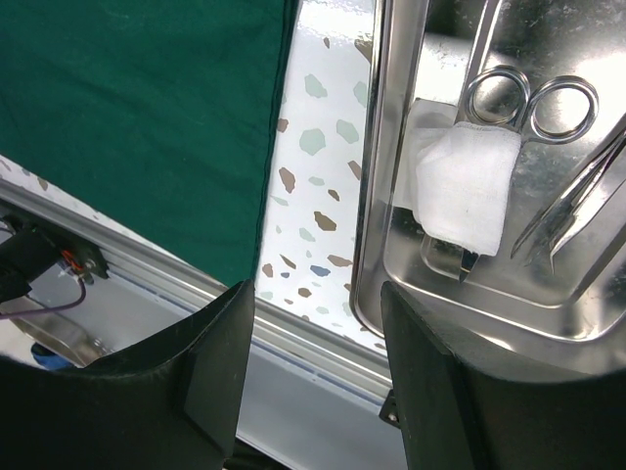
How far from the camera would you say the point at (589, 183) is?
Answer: 17.8 cm
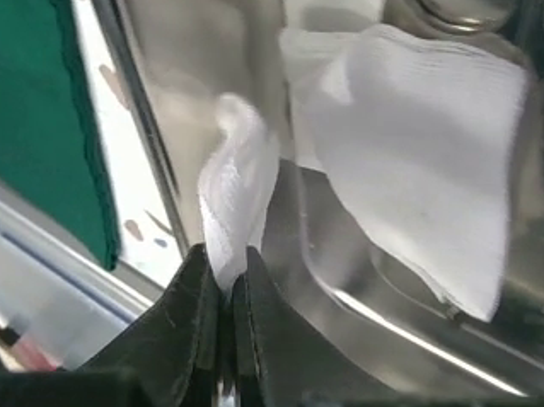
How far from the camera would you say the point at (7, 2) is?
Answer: 22.0 cm
